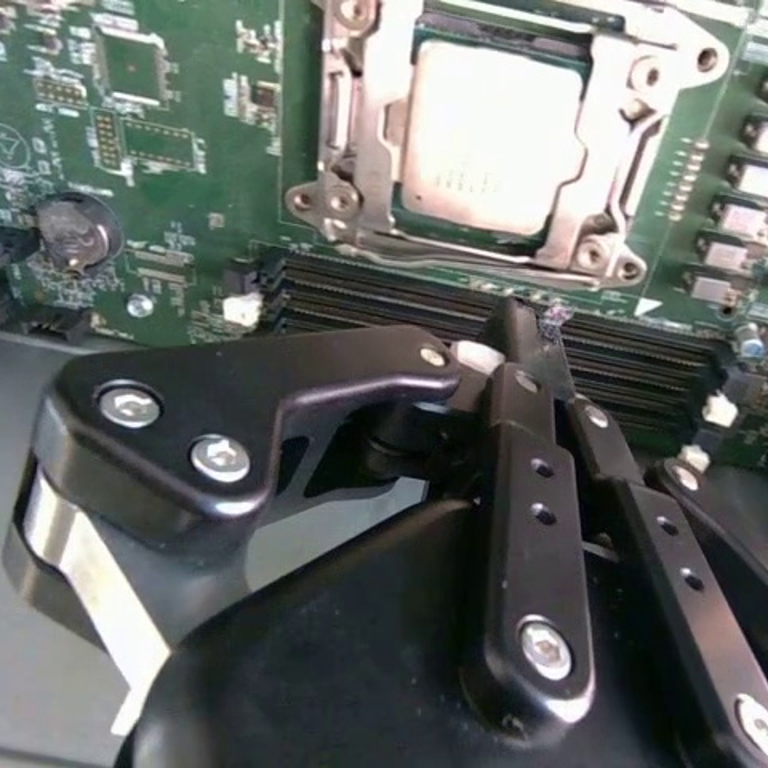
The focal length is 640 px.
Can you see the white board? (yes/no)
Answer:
No
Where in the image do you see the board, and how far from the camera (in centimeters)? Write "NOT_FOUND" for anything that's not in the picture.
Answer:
[168, 176], 17.7 centimetres
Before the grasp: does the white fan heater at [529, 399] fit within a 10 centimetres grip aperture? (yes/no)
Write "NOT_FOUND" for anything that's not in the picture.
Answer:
NOT_FOUND
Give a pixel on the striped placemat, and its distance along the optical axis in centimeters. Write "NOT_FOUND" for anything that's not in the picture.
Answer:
NOT_FOUND
